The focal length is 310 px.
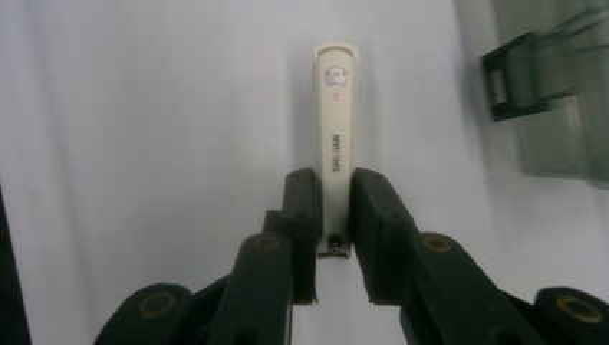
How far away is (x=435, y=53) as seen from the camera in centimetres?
12.6

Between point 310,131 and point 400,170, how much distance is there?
40mm

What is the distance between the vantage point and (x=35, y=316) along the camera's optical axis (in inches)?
4.87

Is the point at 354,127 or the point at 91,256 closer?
the point at 354,127

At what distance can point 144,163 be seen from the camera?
12.2 centimetres

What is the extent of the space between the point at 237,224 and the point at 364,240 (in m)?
0.061

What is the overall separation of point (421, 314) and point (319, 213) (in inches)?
1.44

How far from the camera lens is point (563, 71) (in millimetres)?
94

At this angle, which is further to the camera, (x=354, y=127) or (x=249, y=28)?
(x=249, y=28)

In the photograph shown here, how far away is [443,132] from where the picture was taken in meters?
0.128

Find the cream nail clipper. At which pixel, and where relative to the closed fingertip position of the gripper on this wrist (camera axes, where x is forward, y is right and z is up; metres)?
[335,135], offset (-0.028, 0.000, 0.016)

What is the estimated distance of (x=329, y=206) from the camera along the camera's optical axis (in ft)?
0.291

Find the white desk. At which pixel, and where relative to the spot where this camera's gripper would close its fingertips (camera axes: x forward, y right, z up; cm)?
[144,144], offset (0.9, -7.1, 1.7)

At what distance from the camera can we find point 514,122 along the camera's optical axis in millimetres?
126

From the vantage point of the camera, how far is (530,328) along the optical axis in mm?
46

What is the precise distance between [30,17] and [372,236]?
0.147 metres

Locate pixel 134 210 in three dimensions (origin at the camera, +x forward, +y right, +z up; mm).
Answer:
(123, -67, -15)

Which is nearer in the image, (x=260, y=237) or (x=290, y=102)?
(x=260, y=237)

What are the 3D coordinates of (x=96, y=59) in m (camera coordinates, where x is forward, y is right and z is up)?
(0.119, -0.080, 0.043)
